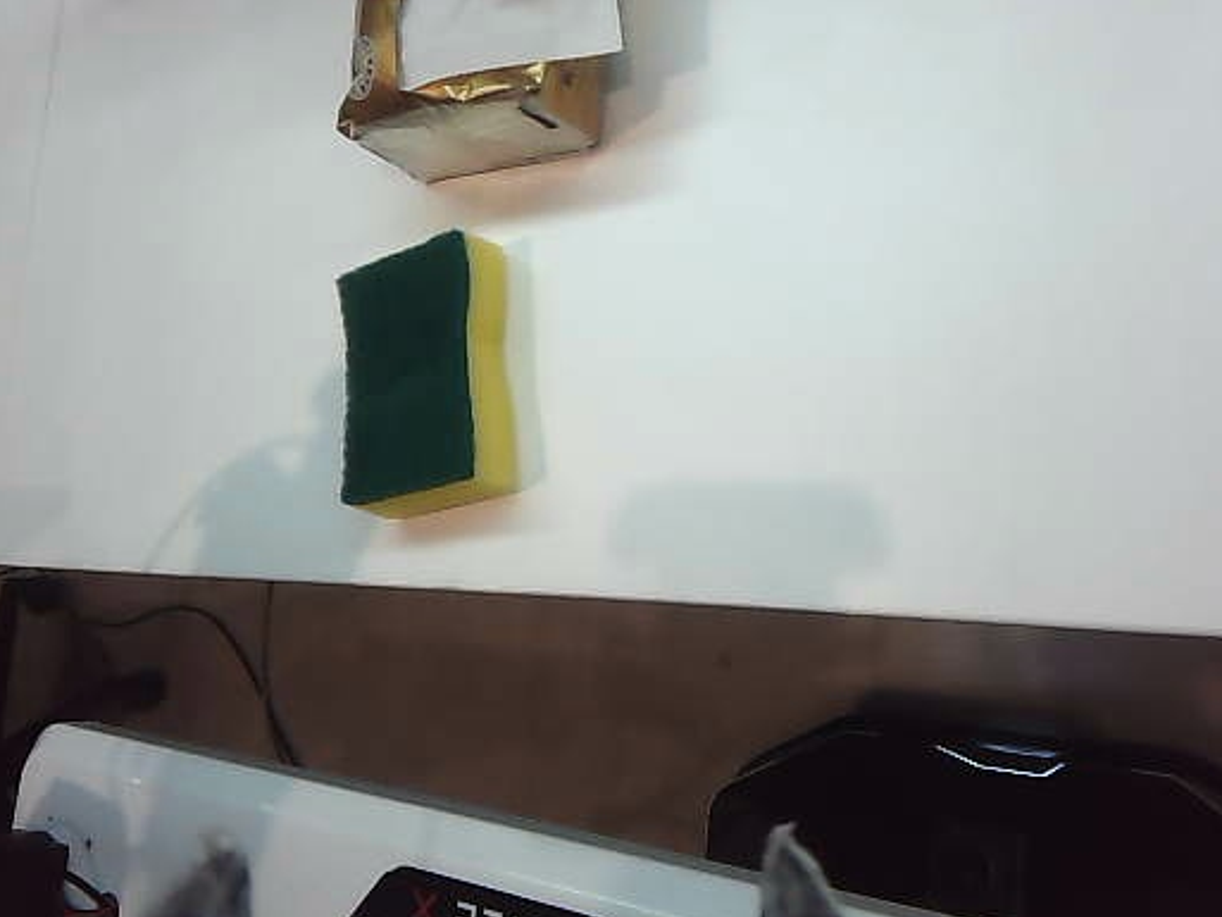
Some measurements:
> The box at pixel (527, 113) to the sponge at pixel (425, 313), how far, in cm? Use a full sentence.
A straight line from the box at pixel (527, 113) to the sponge at pixel (425, 313) would be 8.8 centimeters long.
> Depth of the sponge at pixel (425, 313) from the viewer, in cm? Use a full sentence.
From the lens, the sponge at pixel (425, 313) is about 43.1 centimeters away.
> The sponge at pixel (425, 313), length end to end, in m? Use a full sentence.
In the real world, the longest dimension of the sponge at pixel (425, 313) is about 0.107 meters.
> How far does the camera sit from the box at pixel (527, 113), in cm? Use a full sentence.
Seen from the camera, the box at pixel (527, 113) lies at a depth of 40.6 centimeters.
